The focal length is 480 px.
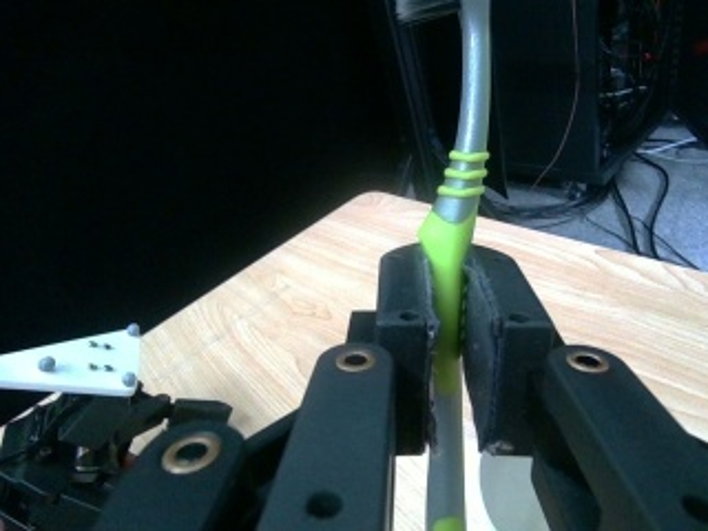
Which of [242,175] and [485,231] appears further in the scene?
[242,175]

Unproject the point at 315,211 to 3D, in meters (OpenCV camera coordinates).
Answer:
(-0.098, -0.141, 1.264)

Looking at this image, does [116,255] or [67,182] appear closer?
[67,182]

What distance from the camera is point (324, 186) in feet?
4.16

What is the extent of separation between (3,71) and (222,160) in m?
0.38

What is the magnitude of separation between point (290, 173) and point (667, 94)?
57.68 inches

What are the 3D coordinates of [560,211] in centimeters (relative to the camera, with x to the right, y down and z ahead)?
(69.1, -18.1, 155.1)

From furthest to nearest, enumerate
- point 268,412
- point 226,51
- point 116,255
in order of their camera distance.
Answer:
point 226,51, point 116,255, point 268,412

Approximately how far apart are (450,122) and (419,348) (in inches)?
62.29

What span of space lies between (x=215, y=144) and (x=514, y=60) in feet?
3.10

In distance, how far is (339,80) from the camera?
124.1cm

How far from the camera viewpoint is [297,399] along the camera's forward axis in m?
0.37

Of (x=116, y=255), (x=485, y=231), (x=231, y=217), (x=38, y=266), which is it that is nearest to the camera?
(x=485, y=231)

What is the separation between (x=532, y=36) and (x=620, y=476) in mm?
1548

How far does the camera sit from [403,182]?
5.040 ft

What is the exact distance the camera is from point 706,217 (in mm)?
1315

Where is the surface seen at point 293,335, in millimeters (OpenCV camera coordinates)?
(-53, 62, 437)

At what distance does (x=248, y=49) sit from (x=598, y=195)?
1.19 metres

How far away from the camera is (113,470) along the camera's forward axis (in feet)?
0.87

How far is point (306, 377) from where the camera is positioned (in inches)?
15.26

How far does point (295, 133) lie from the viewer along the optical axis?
1.17 meters

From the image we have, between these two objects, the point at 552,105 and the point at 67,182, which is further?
the point at 552,105

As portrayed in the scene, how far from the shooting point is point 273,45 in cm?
107.9
